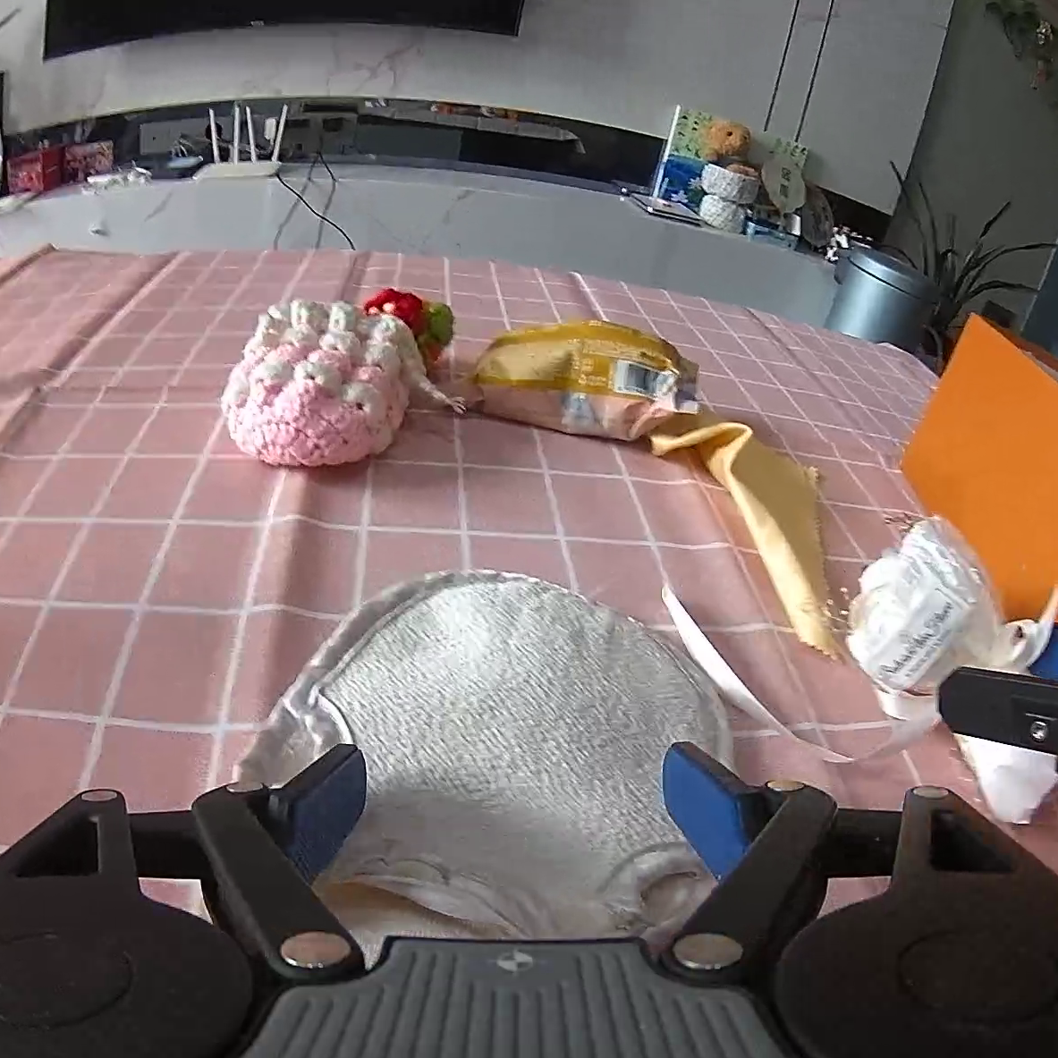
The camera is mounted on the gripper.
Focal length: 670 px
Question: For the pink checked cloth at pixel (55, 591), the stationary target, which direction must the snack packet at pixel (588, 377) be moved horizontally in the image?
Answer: left

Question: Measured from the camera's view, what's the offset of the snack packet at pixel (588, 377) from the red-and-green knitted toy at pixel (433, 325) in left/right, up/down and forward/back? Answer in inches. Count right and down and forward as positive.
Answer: 3.0, 1.2, -0.3

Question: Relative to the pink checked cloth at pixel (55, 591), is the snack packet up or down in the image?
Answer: up

